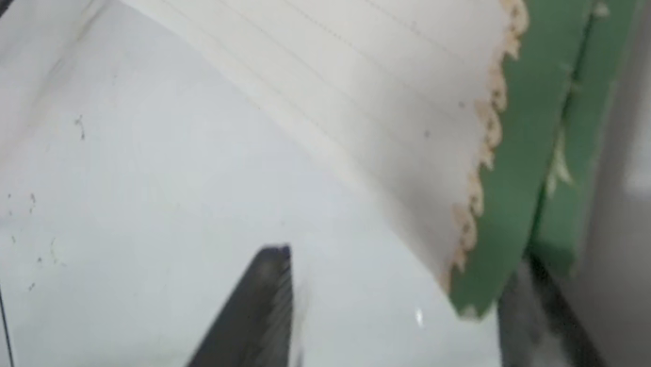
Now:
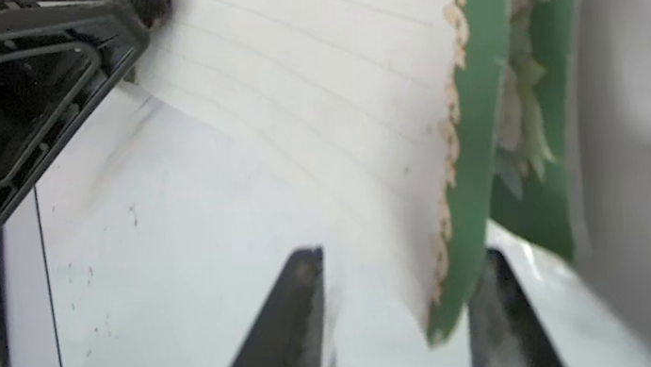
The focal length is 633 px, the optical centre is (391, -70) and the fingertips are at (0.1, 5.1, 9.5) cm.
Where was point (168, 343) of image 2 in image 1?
[119, 262]
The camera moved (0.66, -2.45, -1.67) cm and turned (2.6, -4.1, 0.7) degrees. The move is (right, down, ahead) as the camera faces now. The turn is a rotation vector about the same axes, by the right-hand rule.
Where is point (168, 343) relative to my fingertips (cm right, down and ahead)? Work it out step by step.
Match in image 1: (119, 262)
Lens distortion: small, but non-square pixels can throw off triangulation
Depth ≈ 21.6 cm
Right of the camera ≈ -7.6 cm
Down from the camera ≈ 13.2 cm
Offset = (right, down, depth) - fingertips = (-7.6, 13.2, 21.6) - (0.1, 5.1, 9.5) = (-7.7, 8.1, 12.1) cm
Would closing now pinch that exact spot? no
